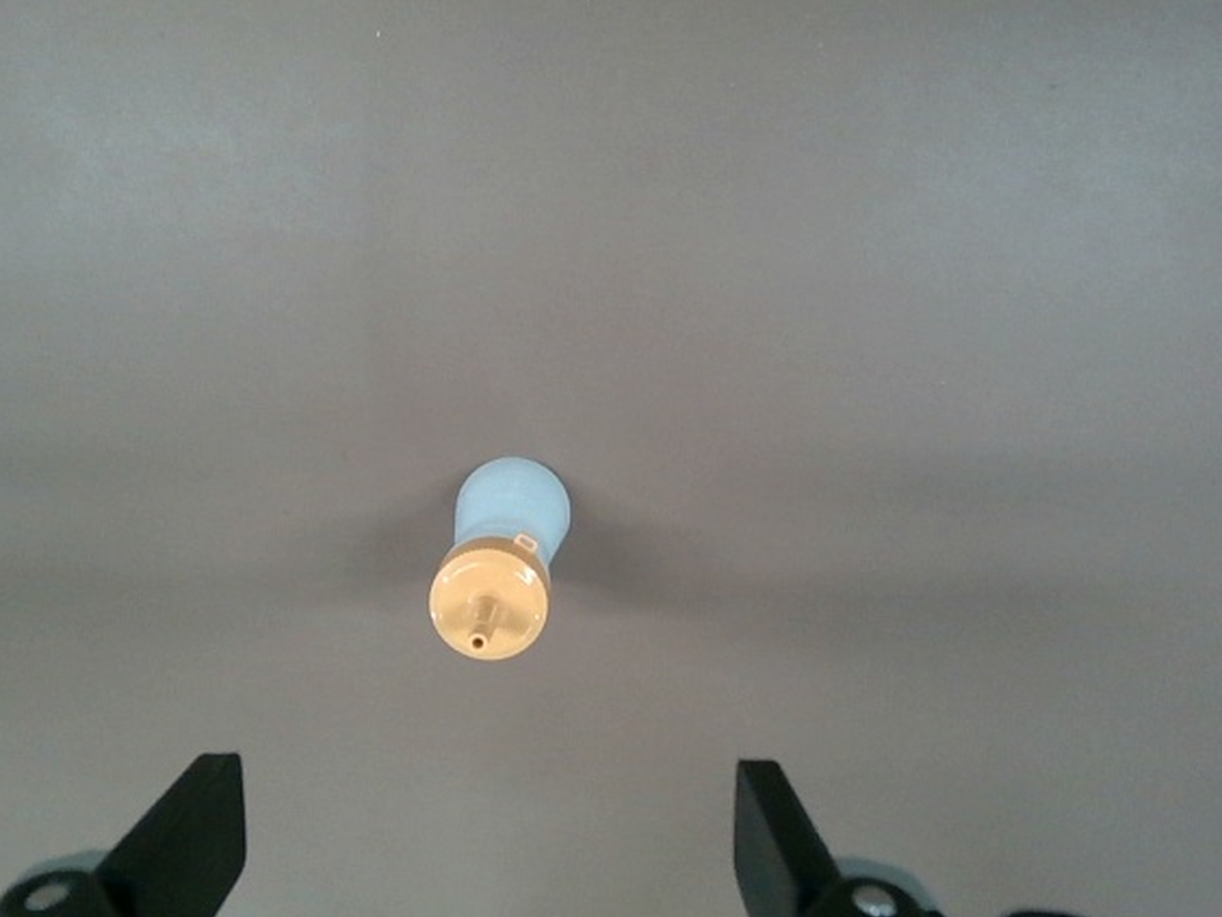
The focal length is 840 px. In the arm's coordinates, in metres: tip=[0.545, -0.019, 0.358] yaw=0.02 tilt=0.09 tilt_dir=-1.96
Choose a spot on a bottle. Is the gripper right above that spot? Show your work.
Bottle: pixel (499, 553)
Going straight down, the gripper lands at: (548, 453)
Error right in the picture ≈ -0.016 m
Error up in the picture ≈ -0.016 m
Picture right, in the arm's axes = (cos(yaw), sin(yaw)) = (cos(0.02), sin(0.02)) = (1.000, 0.020)
Picture up, in the arm's axes = (-sin(yaw), cos(yaw)) = (-0.020, 1.000)
Move = error right × picture right + error up × picture up = -0.016 × (1.000, 0.020) + (-0.016) × (-0.020, 1.000) = (-0.016, -0.016) m
Goal = tip + move = (0.545, -0.019) + (-0.016, -0.016) = (0.529, -0.035) m
Length of the move = √((-0.016)² + (-0.016)²) = 0.023 m
Lined up (within 0.02 m)? 0.023 ≥ 0.02, so no
